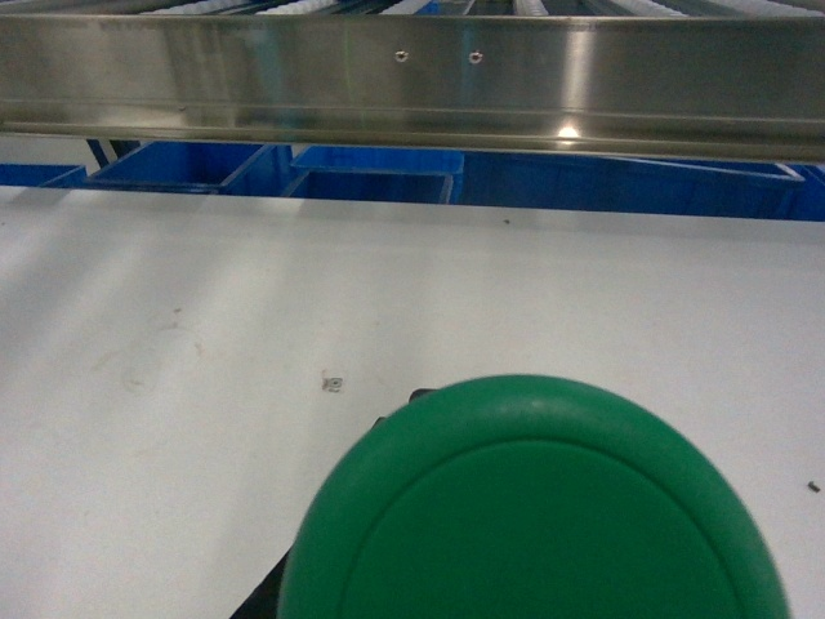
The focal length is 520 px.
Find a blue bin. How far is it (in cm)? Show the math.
Location: (534, 181)
Endpoints: (464, 179), (797, 192)
Span in pixels = √((797 − 464)² + (192 − 179)²) = 333 px
True span ≈ 48.1 cm
Depth = focal length × true span ÷ span in pixels = 520 × 48.1 ÷ 333 = 75.1 cm
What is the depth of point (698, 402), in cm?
34.6
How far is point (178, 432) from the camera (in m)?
0.34
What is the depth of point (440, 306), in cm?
41.7
